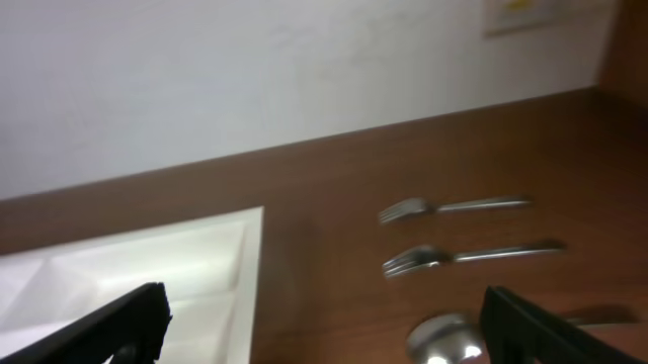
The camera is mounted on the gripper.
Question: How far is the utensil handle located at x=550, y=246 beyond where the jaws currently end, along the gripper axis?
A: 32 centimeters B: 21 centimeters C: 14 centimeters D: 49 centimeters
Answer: B

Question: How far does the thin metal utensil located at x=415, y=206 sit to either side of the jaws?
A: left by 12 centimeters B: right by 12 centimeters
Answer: B

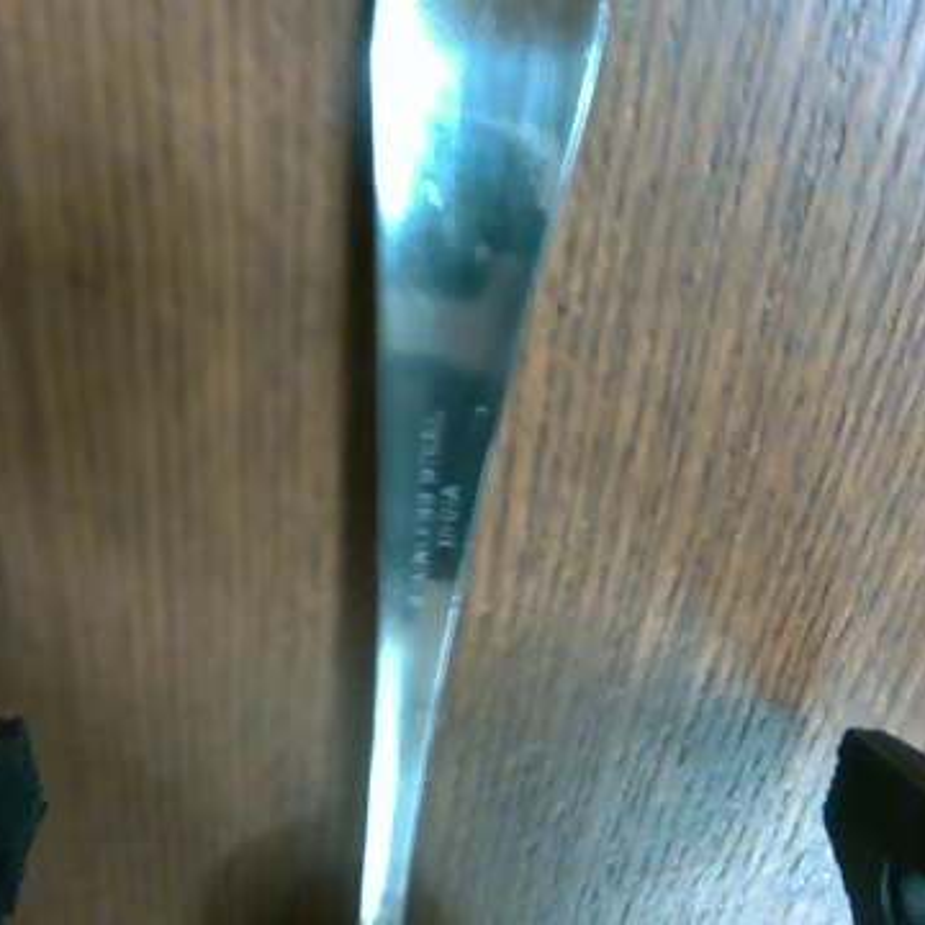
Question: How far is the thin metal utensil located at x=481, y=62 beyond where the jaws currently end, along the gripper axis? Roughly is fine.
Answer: 1 centimeter

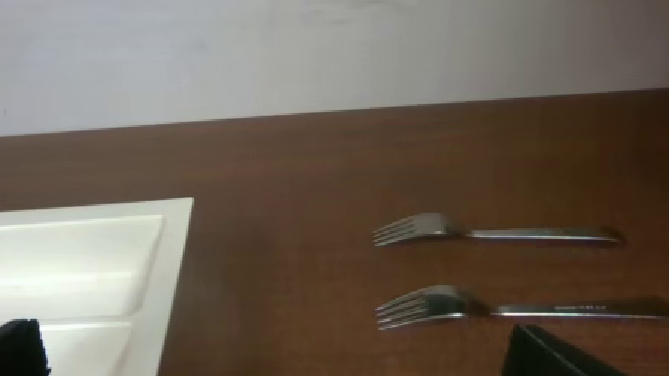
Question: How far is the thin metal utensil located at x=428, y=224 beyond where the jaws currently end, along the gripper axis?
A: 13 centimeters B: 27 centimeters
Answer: B

